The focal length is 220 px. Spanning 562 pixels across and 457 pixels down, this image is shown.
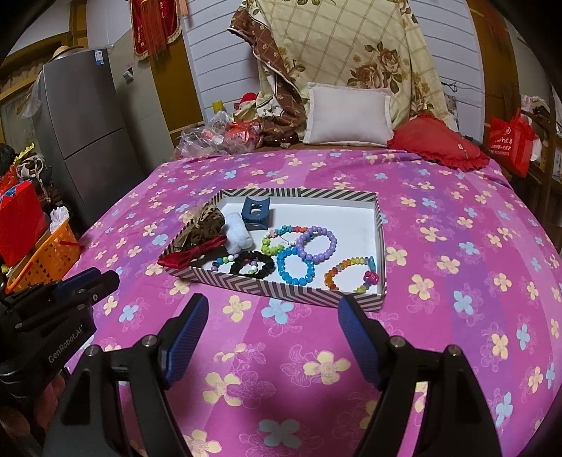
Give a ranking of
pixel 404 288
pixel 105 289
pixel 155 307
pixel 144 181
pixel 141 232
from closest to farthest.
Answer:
pixel 105 289 < pixel 404 288 < pixel 155 307 < pixel 141 232 < pixel 144 181

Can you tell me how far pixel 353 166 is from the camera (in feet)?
1.649

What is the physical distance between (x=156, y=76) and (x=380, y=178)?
5.124 ft

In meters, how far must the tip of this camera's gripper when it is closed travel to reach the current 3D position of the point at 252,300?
0.149

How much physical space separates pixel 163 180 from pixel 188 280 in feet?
1.899

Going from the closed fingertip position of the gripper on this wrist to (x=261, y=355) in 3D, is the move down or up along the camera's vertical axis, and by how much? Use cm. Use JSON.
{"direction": "down", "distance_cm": 8.8}

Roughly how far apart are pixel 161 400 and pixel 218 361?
0.187 meters

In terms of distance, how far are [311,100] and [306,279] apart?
3.185 feet

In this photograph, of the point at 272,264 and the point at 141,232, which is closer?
the point at 272,264

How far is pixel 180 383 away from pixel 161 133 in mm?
1718

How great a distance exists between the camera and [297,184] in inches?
19.20

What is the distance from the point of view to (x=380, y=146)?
753 millimetres

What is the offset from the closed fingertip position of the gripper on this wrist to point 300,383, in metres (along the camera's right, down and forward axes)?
(0.028, 0.105, 0.048)

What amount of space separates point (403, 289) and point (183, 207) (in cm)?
51.8

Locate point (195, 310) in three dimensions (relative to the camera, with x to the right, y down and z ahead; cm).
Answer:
(-3.7, 3.5, 9.8)

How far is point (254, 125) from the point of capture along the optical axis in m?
0.944

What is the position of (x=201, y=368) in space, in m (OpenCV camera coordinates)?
(-0.079, 0.146, 0.204)

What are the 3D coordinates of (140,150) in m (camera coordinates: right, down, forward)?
(-1.140, -0.787, 1.504)

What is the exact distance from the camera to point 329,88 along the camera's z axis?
833mm

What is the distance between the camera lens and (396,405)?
1.66 inches

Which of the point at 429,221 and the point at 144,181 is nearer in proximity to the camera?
the point at 429,221

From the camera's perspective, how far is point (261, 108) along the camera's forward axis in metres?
0.930

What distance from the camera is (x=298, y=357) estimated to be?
202mm

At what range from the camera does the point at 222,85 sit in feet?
3.367

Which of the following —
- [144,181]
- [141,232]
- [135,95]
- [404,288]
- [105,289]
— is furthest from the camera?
[135,95]

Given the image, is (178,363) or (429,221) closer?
(178,363)

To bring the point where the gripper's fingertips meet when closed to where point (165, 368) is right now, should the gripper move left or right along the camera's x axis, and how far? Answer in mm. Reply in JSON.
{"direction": "left", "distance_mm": 41}
